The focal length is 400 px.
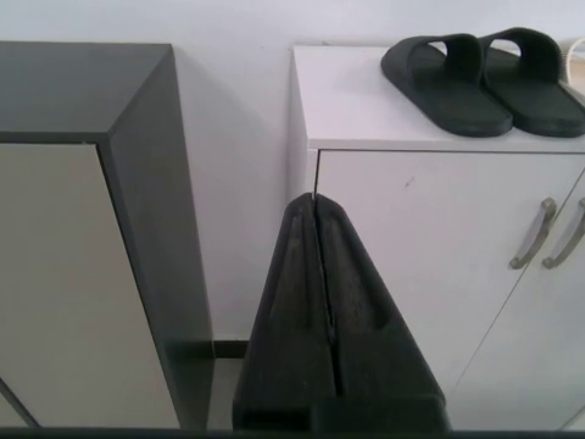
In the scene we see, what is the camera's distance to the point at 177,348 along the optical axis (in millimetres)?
488

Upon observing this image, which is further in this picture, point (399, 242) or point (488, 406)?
point (488, 406)

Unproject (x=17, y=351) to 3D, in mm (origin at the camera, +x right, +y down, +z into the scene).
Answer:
(-294, 141, 412)

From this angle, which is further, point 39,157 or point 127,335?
point 127,335

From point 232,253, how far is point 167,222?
9.83 inches

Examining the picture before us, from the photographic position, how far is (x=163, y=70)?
384 millimetres

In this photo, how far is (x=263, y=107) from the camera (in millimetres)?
479

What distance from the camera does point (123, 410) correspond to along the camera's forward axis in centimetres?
51.8

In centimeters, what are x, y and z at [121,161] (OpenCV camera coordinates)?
(-12.0, -4.0, 27.5)

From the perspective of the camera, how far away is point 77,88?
0.31 meters

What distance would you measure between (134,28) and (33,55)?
10.0 centimetres

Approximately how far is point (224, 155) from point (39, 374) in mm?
341

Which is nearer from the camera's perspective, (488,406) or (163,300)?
(163,300)

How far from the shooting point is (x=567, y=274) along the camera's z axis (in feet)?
1.16

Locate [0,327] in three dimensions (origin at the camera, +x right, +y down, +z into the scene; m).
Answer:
(-0.287, 0.106, 0.379)

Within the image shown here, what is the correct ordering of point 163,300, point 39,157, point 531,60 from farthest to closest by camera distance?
point 163,300
point 531,60
point 39,157

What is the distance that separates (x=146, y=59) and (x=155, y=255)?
0.19 m

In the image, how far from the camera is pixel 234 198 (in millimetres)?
574

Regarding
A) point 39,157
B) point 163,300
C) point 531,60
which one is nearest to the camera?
point 39,157

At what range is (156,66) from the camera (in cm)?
35.9

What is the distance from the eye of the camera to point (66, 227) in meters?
0.29

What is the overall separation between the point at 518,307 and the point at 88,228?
38.9 centimetres

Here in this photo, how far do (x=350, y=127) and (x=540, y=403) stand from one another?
1.723 ft
